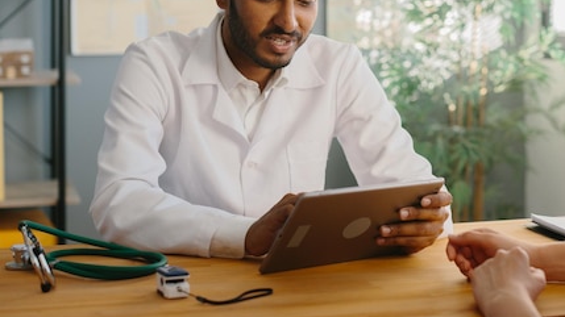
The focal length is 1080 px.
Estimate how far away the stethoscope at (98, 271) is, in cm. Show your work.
Endpoints: (18, 226), (167, 263)
Real size ≈ 24.5 cm
Apparent size = √((167 - 18)² + (263 - 226)²) = 154 px
Distance from the camera = focal length · real size / apparent size = 1080 · 24.5 / 154 = 171.8 cm
